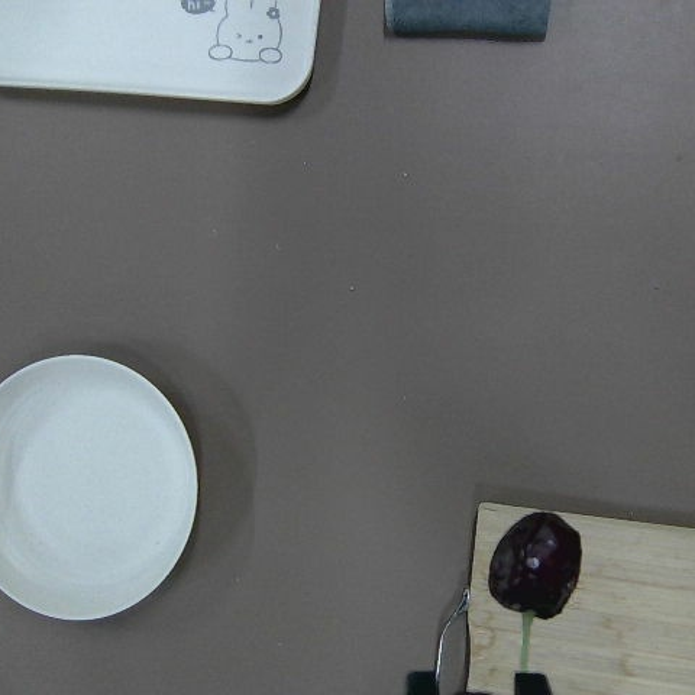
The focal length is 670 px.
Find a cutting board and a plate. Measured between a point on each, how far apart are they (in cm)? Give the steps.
Cutting board: at (679, 603), depth ≈ 46.2 cm
Plate: at (78, 488), depth ≈ 53.0 cm
Difference in the image plane ≈ 45.4 cm
Depth difference = 53.0 - 46.2 = 6.8 cm
Total distance = √(difference in the image plane² + depth difference²) = √(45.4² + 6.8²) = 45.9 cm
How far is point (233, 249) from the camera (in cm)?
52.6
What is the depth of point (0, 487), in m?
0.533
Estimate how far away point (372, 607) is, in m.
0.502
